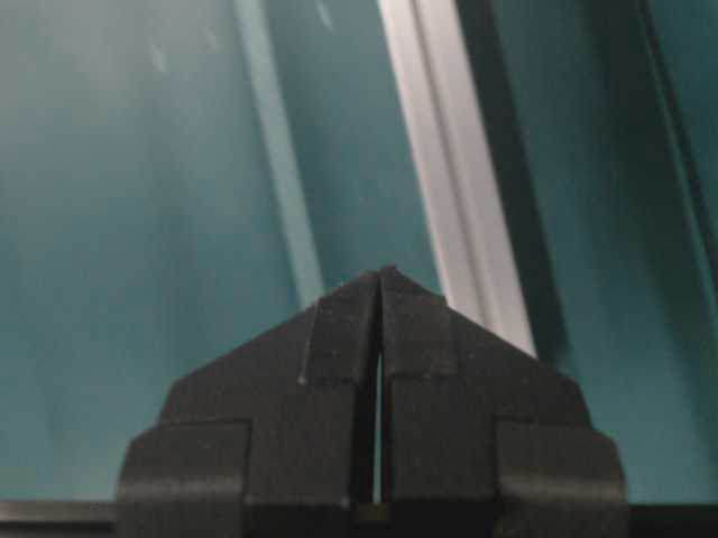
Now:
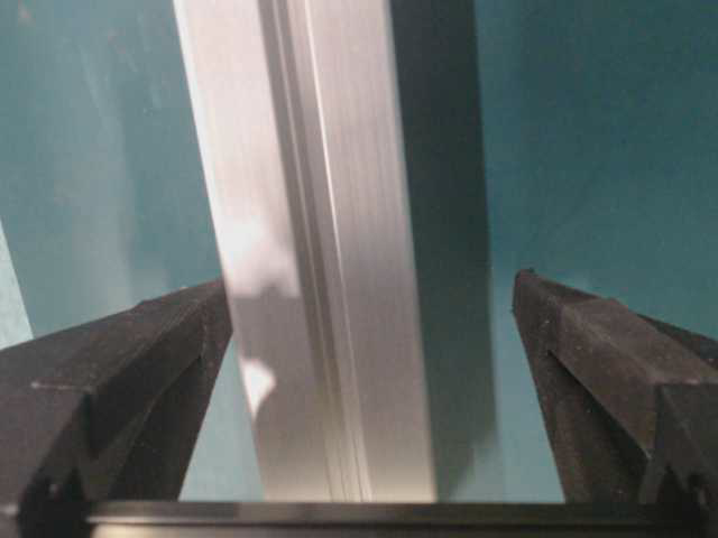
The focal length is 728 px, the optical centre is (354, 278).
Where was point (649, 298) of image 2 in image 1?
[621, 257]
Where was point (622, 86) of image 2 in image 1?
[581, 159]
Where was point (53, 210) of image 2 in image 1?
[332, 247]
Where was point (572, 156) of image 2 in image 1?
[565, 192]
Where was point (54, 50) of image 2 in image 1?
[333, 178]
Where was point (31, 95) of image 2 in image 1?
[324, 198]
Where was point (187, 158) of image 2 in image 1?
[391, 216]
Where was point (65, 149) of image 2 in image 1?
[337, 219]
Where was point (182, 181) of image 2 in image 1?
[389, 226]
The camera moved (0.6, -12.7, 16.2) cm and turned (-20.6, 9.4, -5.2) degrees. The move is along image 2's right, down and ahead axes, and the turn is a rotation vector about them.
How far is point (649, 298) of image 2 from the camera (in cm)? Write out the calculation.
Match in image 1: (621, 257)
Lens distortion: small
Corrected for the turn = (621, 257) rotated by (20.6, -9.4, 5.2) degrees = (518, 8)
Parallax in y = 8 − 298 = -290 px
Pixels from centre = 8 − 278 = -270 px
Depth = (focal length × move down − pixels from centre × move ahead) ÷ parallax = (728 × (-12.7) − (-270) × 16.2) ÷ (-290) = (-9245.6 − (-4374)) ÷ (-290) = -4871.6 ÷ (-290) = 16.8 cm
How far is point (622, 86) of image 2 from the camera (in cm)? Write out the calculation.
Match in image 1: (581, 159)
Lens distortion: small
Corrected for the turn = (581, 159) rotated by (20.6, -9.4, 5.2) degrees = (498, -110)
Parallax in y = -110 − 86 = -196 px
Pixels from centre = -110 − 278 = -388 px
Depth = (focal length × move down − pixels from centre × move ahead) ÷ parallax = (728 × (-12.7) − (-388) × 16.2) ÷ (-196) = (-9245.6 − (-6285.6)) ÷ (-196) = -2960 ÷ (-196) = 15.1 cm
